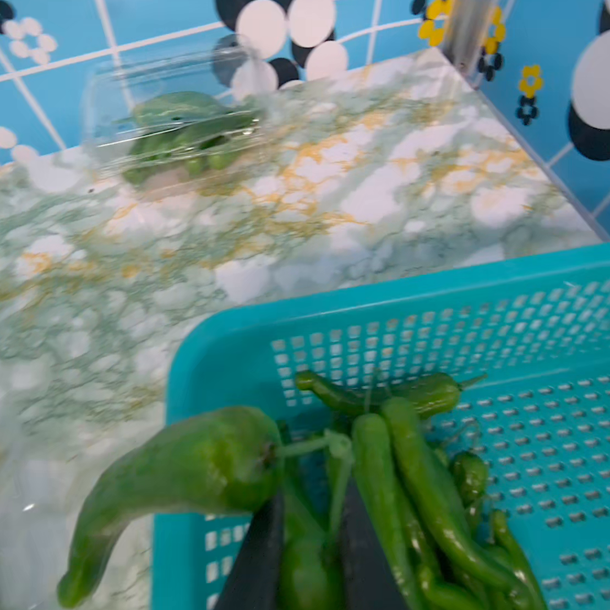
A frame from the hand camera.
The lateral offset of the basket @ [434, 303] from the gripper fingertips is 2.8 inches to the right.
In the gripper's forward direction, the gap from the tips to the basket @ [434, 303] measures 4.4 inches.
